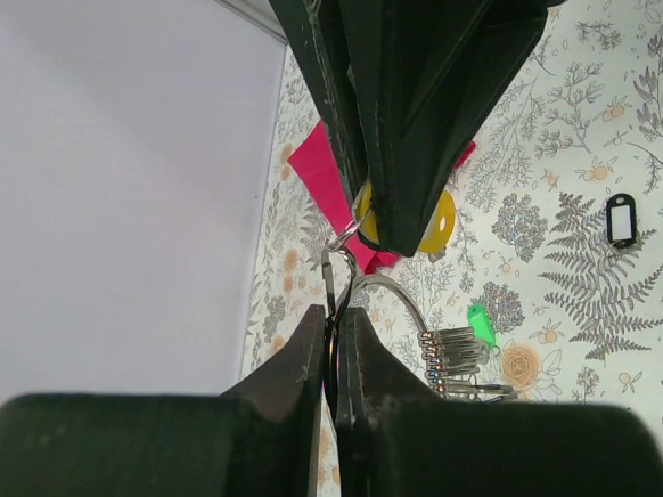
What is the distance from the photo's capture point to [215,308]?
0.812 m

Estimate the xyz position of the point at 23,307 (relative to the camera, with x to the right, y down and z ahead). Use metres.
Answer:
(-0.432, 0.083, 0.624)

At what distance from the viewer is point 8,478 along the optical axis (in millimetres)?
30

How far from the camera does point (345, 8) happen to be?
9.9 cm

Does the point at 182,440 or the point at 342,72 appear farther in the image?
the point at 342,72

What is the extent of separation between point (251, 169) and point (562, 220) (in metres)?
0.619

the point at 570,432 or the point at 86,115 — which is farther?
the point at 86,115

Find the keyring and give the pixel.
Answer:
(408, 302)

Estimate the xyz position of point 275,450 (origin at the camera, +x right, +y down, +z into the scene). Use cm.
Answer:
(-0.6, 2.2, 4.7)

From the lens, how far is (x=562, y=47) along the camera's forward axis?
0.450m

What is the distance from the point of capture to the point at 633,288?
354 mm

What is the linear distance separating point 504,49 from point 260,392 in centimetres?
11.5

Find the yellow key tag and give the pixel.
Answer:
[436, 223]

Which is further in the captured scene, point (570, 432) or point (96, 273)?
point (96, 273)

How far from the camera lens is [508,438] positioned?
3.1 centimetres

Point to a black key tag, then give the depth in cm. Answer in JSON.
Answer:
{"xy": [621, 219], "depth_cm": 37.0}

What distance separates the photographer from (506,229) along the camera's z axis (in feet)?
1.492

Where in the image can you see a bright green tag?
(479, 325)

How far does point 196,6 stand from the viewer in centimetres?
84.1

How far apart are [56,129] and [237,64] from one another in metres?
0.364

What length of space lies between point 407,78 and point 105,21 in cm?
80.4
